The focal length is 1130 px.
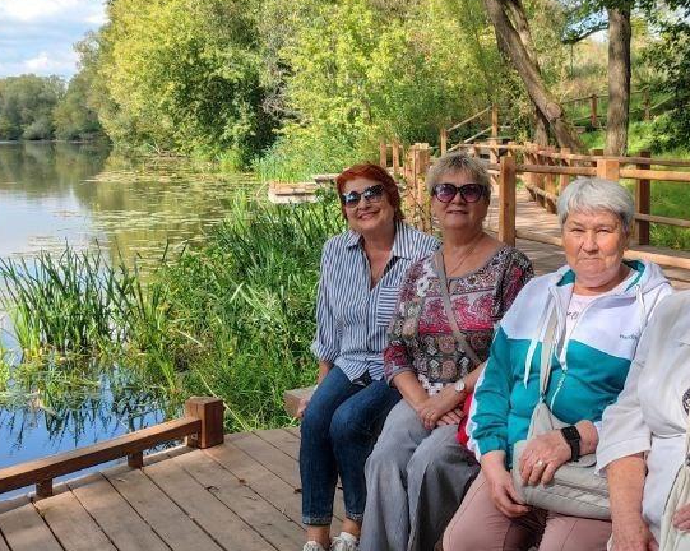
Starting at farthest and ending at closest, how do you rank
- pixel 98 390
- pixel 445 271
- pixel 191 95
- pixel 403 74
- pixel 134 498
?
1. pixel 191 95
2. pixel 403 74
3. pixel 98 390
4. pixel 134 498
5. pixel 445 271

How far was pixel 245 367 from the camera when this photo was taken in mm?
7995

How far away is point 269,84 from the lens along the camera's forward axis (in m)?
31.8

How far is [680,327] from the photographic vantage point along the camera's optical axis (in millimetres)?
2377

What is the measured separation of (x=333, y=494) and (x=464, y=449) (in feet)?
2.38

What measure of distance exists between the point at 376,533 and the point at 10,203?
27070 mm

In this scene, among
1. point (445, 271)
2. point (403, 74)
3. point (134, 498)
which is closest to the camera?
point (445, 271)

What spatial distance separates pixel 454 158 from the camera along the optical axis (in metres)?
3.28

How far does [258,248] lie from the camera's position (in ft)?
34.1

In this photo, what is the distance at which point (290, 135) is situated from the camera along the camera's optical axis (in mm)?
29456

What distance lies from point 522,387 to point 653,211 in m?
11.0

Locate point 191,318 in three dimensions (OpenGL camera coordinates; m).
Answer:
(-1.29, -0.36, -9.51)

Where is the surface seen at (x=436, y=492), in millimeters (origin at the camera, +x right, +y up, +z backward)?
(254, -601, -3109)

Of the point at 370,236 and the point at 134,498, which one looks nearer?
the point at 370,236

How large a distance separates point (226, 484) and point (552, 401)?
83.9 inches

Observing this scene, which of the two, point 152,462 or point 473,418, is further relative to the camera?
point 152,462

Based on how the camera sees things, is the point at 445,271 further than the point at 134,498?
No

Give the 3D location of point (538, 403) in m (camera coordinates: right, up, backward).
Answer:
(0.48, -0.32, -2.79)

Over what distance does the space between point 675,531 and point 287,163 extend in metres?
26.3

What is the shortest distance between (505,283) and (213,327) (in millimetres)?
6075

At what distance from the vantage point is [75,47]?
67.9 m

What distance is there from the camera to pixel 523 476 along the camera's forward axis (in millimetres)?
2691

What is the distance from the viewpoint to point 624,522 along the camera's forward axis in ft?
7.82
